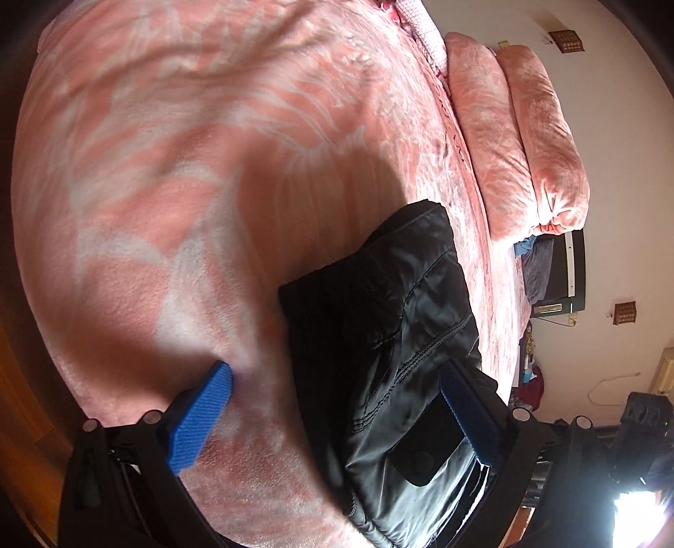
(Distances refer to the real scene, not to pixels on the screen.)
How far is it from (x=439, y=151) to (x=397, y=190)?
0.21m

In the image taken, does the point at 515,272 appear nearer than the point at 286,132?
No

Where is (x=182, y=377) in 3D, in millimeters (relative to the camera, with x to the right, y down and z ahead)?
(-60, 36, 84)

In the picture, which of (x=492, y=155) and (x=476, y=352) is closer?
(x=476, y=352)

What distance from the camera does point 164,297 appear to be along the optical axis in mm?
82

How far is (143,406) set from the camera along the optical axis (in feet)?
0.23

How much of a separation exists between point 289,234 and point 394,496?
0.18 metres

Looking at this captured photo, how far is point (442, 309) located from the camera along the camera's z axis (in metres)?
0.17

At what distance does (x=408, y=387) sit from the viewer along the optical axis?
146mm

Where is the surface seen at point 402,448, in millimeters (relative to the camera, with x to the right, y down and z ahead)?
(43, 107, 143)

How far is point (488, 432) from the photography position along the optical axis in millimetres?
61

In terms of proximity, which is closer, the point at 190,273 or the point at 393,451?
the point at 190,273

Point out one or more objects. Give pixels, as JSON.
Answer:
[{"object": "dark screen", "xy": [565, 269]}]

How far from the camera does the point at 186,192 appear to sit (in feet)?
0.29

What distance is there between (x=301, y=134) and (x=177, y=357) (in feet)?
0.46

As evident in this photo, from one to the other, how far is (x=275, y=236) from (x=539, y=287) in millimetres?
1911

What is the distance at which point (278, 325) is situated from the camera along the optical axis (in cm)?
12.1

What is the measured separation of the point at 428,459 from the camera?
13.5 cm
